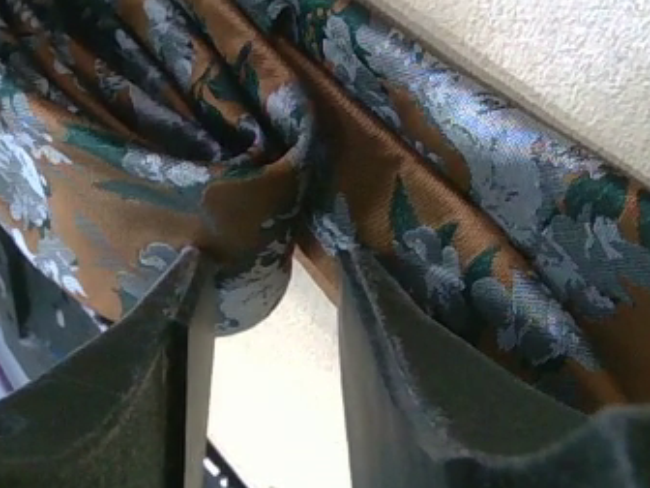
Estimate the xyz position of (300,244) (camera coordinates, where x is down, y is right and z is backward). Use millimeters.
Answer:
(0, -5, -170)

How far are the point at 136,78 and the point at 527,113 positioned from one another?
0.078 m

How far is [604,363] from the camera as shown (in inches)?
4.98

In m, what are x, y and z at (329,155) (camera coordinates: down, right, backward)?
(-0.016, 0.001, -0.152)

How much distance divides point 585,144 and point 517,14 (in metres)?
0.021

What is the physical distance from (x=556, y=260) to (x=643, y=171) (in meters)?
0.019

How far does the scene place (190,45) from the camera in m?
0.157

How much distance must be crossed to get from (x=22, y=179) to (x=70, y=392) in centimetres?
7.9

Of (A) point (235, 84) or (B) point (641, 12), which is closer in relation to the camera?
(B) point (641, 12)

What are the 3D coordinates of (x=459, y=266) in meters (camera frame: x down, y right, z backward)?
(0.003, 0.021, -0.136)

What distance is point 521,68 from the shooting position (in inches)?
4.81

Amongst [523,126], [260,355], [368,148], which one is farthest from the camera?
[260,355]

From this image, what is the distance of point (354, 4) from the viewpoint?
0.461 feet

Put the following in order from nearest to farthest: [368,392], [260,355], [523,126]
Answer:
[368,392] < [523,126] < [260,355]

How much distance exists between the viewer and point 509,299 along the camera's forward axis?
0.427 ft

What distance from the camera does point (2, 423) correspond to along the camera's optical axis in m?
0.074

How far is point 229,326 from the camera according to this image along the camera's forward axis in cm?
16.1

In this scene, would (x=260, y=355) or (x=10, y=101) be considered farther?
(x=260, y=355)

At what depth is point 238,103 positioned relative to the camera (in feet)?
0.502

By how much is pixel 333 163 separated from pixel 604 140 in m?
0.051

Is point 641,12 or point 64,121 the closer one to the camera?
point 641,12

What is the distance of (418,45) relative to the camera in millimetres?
134

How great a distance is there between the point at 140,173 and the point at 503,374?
71mm
